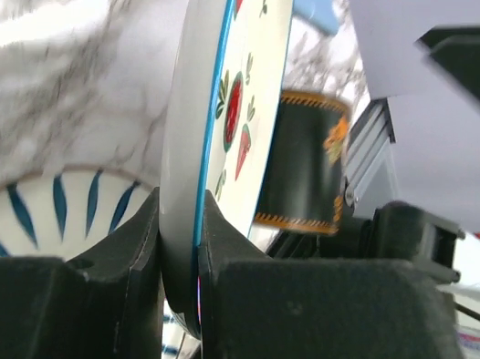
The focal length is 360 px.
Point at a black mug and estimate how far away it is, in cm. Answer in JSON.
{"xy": [303, 184], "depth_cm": 27.5}
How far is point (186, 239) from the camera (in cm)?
9.8
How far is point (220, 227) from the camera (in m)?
0.099
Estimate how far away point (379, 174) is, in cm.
64.3
